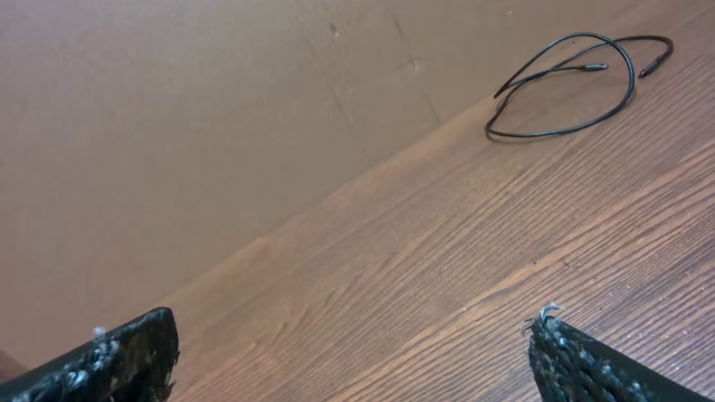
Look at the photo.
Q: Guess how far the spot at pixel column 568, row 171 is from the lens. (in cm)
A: About 38.4 cm.
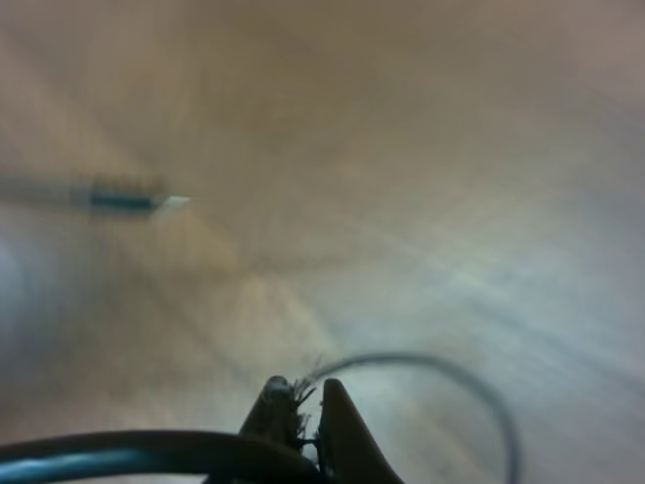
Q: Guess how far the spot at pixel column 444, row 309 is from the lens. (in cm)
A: About 33.0 cm.
